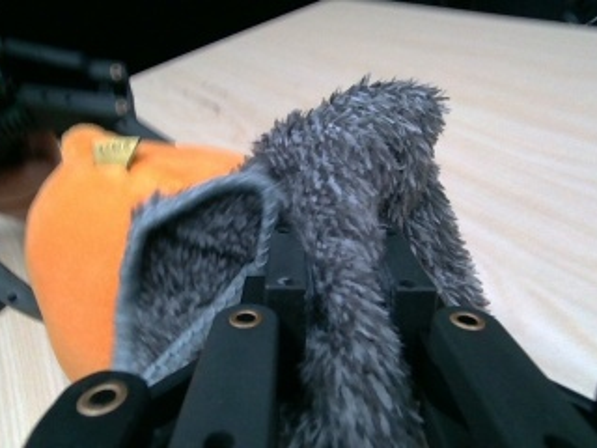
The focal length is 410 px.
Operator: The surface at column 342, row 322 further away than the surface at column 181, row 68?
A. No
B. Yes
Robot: A. No
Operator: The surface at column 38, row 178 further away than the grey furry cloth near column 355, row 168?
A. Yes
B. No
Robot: A. Yes
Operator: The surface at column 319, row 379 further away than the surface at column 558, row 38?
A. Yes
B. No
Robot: B. No
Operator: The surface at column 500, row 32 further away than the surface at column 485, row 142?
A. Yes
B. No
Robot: A. Yes
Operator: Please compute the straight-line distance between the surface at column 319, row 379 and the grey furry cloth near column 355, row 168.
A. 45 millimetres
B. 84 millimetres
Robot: A. 45 millimetres
